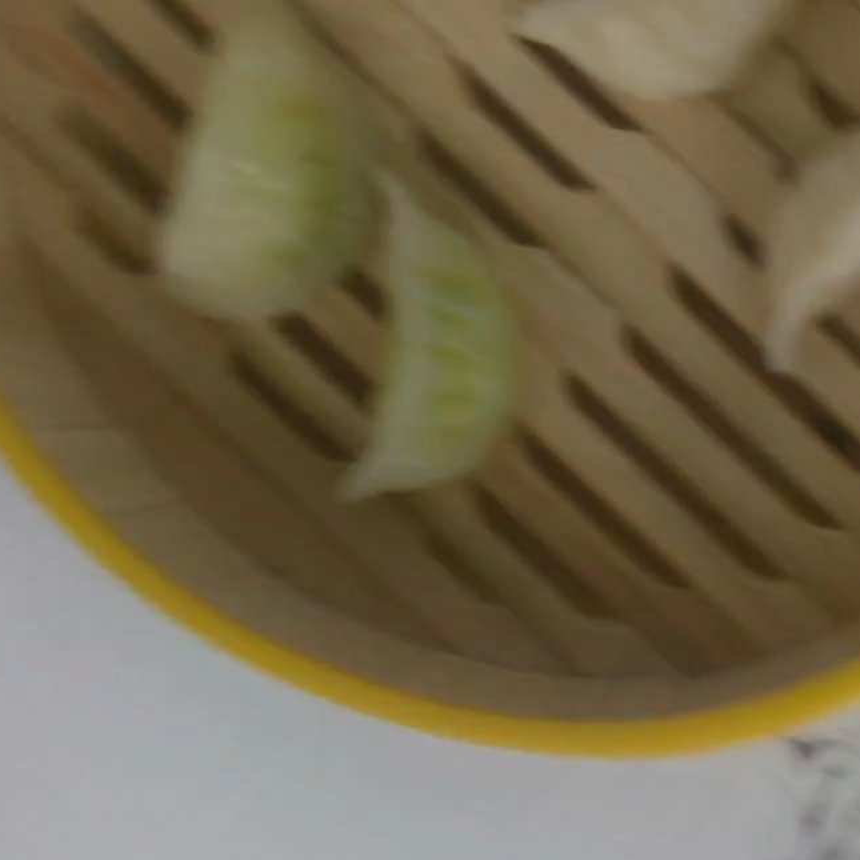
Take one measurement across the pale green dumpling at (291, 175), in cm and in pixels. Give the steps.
True span ≈ 3.3 cm
Opposite edges: (184, 148), (371, 196)
Apparent span = sqrt((371 - 184)^2 + (196 - 148)^2) = 193 px
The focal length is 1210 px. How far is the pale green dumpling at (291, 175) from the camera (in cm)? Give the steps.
Depth = focal length * true span / apparent span = 1210 * 3.3 / 193 = 20.7 cm
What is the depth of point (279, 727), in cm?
26.6
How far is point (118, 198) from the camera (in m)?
0.235
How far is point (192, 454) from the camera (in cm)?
23.8
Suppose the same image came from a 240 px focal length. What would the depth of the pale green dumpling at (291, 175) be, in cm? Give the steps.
Depth = focal length * true span / apparent span = 240 * 3.3 / 193 = 4.1 cm
